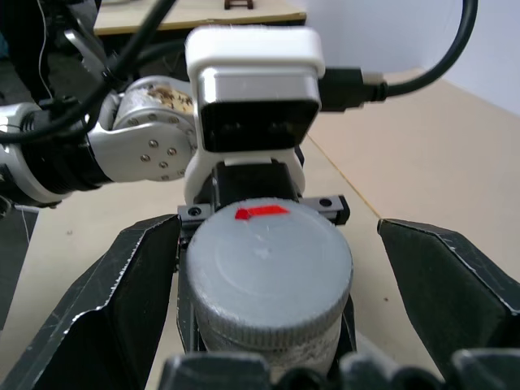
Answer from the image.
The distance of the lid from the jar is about 21 millimeters.
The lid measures 45 millimeters across.
